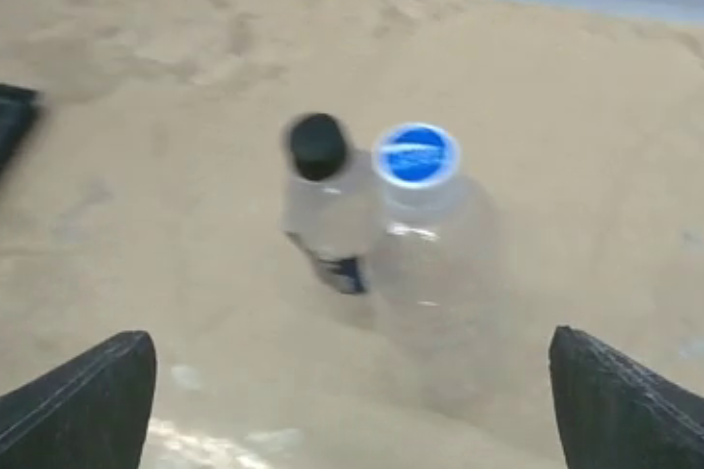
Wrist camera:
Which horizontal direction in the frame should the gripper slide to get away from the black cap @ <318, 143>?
right

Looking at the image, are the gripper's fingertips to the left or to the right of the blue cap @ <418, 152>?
left

